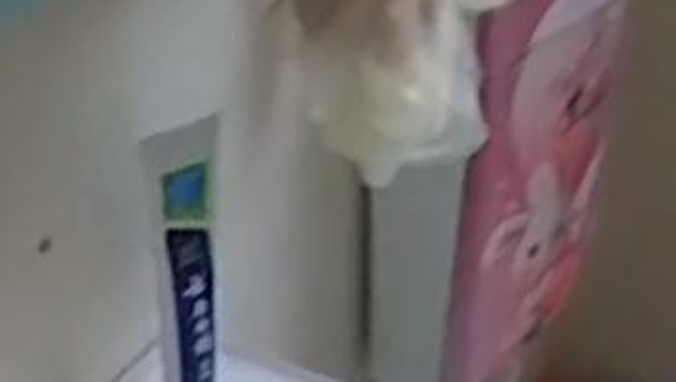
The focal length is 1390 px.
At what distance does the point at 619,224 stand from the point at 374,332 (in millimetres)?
311

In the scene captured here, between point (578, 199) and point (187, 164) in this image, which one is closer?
point (187, 164)

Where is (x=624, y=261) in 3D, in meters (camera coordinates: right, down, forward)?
(0.297, 0.074, 1.486)

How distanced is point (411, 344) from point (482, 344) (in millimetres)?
75

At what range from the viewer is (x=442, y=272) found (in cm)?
114.2

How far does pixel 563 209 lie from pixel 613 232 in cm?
17.5

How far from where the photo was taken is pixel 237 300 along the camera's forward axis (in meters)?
1.19

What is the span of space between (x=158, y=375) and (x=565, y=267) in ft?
1.88

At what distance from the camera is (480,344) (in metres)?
1.28

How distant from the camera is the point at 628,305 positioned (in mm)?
1578

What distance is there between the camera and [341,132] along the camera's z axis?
826 mm

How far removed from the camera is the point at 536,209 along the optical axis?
3.981 ft

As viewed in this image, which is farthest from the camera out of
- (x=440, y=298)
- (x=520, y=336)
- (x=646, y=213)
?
(x=646, y=213)

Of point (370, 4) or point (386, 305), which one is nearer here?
point (370, 4)

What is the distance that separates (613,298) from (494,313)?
12.64 inches

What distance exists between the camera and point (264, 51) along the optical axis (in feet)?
2.86

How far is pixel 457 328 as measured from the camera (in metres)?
1.24

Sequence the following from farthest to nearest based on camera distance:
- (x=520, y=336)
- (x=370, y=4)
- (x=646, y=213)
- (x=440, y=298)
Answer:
(x=646, y=213) → (x=520, y=336) → (x=440, y=298) → (x=370, y=4)

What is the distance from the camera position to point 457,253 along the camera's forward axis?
3.720 ft

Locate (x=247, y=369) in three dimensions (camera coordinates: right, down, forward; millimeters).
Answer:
(-61, 120, 932)

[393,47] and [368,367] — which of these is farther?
[368,367]

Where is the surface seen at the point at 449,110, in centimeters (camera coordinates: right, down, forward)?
(6.4, -4.6, 81.7)

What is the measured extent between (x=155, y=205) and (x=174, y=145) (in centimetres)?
4.6
